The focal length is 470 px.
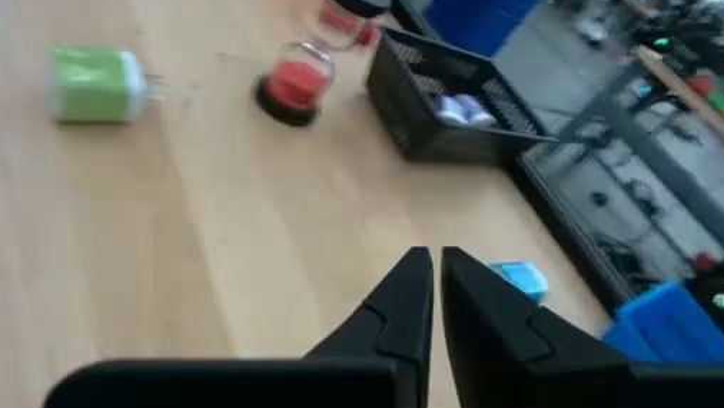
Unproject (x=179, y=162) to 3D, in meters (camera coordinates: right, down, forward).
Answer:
(-0.093, -0.021, 0.242)

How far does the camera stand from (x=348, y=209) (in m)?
0.286

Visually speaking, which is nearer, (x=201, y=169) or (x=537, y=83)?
(x=201, y=169)

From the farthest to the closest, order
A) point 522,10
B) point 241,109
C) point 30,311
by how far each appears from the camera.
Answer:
point 522,10
point 241,109
point 30,311

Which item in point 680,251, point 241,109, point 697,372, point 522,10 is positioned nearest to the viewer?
point 697,372

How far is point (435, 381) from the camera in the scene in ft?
0.785

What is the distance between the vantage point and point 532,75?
3.385 m

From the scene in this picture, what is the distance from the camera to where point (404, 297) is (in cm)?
7.8

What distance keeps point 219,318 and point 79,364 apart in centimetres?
5.2

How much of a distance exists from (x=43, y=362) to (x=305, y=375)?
16.6 cm

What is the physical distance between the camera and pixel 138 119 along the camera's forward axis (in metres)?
0.246

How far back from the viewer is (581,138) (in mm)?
2457

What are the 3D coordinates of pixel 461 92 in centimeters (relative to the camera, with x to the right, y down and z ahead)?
(10.0, -11.2, 45.7)

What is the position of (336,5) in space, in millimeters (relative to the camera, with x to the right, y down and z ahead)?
(-14, -113, 259)

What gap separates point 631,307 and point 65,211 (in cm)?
30.0

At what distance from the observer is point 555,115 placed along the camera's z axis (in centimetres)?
306.3

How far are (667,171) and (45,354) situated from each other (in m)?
2.367

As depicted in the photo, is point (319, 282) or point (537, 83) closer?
point (319, 282)

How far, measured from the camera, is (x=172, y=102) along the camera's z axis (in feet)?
0.875

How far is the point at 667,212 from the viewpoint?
2.244m

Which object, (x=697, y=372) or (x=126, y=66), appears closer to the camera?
(x=697, y=372)

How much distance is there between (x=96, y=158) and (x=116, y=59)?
0.047 metres

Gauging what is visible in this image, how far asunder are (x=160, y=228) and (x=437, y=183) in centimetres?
20.8
